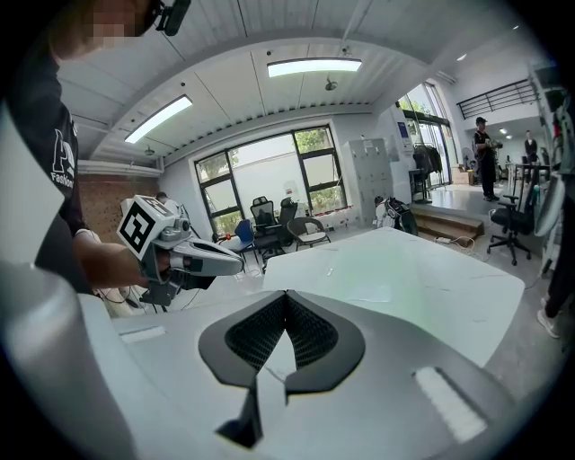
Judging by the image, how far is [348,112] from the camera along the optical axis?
2513mm

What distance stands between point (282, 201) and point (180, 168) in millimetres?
2853

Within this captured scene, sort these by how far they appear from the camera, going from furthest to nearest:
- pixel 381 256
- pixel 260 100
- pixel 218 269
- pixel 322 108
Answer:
pixel 322 108 → pixel 260 100 → pixel 381 256 → pixel 218 269

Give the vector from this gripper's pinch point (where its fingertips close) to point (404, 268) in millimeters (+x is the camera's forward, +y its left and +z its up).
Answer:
(228, -369, -82)

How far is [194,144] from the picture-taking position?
2.58 metres

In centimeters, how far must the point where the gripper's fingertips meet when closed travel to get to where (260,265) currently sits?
236.8

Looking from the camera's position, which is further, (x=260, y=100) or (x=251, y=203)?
(x=251, y=203)

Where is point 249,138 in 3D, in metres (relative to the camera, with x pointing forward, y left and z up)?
(2.823, 0.897, 2.009)

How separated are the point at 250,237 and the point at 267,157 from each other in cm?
195.3

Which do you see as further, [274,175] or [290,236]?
[274,175]

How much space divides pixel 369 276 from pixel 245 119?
338.0 centimetres

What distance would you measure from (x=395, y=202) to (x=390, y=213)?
0.25 meters

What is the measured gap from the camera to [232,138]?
8.806 feet

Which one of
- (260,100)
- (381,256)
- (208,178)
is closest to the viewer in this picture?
(381,256)

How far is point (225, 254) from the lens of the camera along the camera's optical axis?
20.6 centimetres

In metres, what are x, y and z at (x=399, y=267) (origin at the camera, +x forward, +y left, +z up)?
(0.348, -0.351, -0.134)

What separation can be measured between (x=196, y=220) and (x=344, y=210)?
357.7 centimetres

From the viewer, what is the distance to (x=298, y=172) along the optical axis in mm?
3141

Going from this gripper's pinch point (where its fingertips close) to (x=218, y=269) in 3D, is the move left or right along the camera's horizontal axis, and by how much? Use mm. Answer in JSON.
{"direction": "left", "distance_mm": 95}

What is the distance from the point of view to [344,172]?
2964mm

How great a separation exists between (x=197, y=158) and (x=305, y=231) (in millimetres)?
3247

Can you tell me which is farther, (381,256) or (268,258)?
(268,258)

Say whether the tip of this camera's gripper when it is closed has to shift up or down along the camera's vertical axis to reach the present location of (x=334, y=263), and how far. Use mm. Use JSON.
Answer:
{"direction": "down", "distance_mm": 99}

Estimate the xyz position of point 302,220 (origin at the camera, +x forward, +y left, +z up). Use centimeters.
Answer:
(210.1, -22.7, 6.3)

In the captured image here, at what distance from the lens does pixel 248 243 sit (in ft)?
7.84

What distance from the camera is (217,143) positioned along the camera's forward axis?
2691 mm

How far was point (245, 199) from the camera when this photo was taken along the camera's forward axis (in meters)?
3.24
